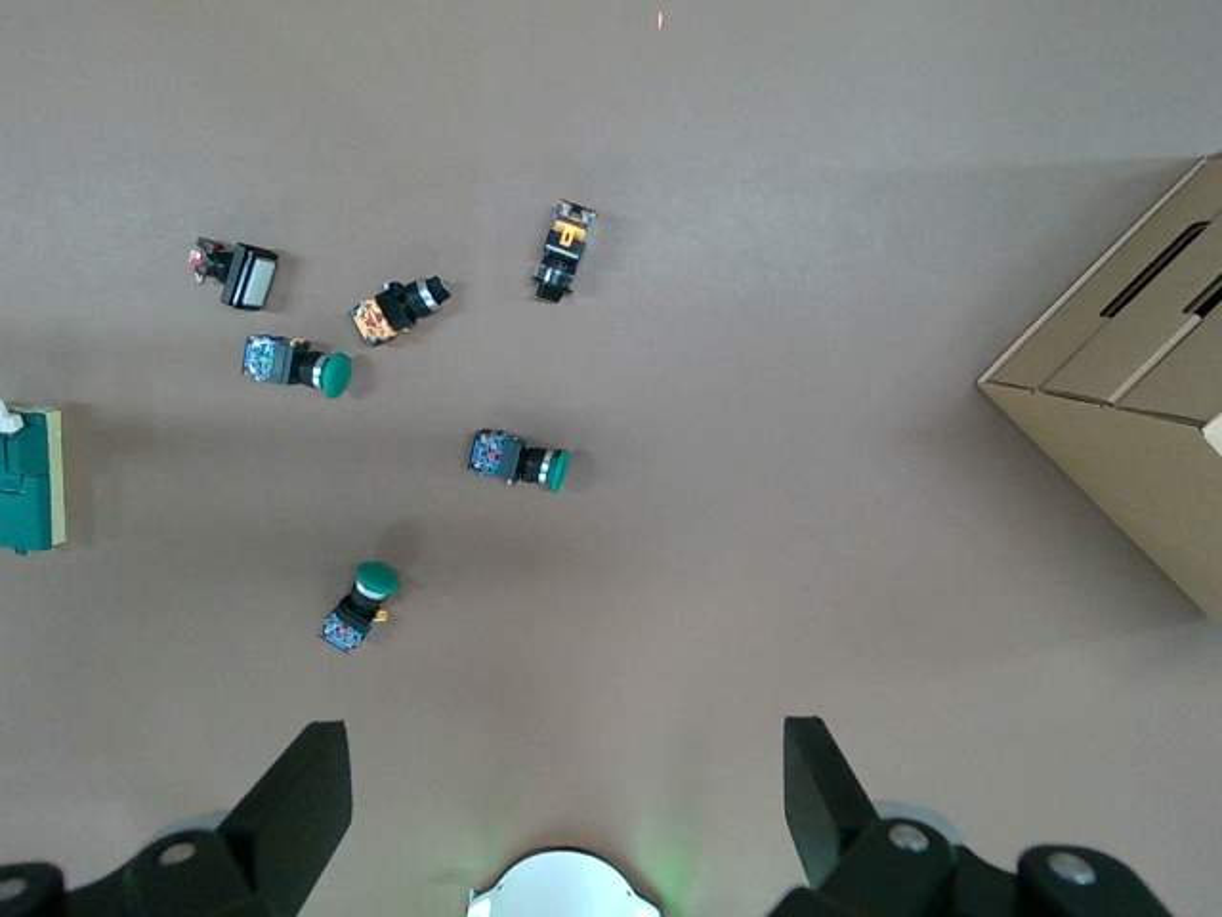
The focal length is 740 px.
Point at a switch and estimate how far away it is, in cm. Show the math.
Pixel: (29, 478)
Opposite edges: (33, 409), (33, 551)
Apparent size = 551 - 409 = 142 px
Actual size ~ 12.0 cm
Distance = focal length * actual size / apparent size = 740 * 12.0 / 142 = 62.5 cm
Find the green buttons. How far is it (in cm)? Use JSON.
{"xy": [516, 459], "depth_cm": 60.8}
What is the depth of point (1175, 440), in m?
0.406
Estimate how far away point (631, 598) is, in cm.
66.1
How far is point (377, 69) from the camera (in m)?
0.575
